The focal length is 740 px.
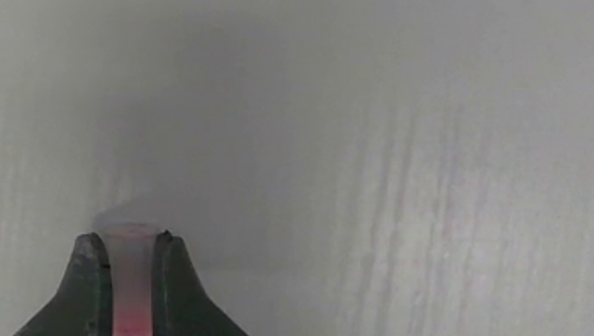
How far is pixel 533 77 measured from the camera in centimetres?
14.8

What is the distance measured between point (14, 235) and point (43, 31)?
43 mm

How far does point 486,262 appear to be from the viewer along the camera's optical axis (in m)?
0.152

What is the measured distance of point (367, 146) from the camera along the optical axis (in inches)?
5.83

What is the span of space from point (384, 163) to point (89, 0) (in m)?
0.066

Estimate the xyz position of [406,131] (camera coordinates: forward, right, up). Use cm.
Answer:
(14.8, 2.0, 0.7)

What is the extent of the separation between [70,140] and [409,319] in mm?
77

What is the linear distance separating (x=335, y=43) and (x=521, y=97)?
0.036m

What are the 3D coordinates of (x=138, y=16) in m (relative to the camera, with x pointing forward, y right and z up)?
(0.143, -0.032, 0.030)

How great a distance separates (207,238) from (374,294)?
0.035 meters

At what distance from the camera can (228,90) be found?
14.5 centimetres

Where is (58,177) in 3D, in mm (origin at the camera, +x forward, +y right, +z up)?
(146, -49, -2)

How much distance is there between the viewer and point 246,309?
151 millimetres

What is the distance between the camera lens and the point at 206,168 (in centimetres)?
14.7

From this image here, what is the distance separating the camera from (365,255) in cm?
15.1

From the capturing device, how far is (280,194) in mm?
149

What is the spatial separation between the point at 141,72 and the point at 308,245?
48mm

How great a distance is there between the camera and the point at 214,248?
0.490ft
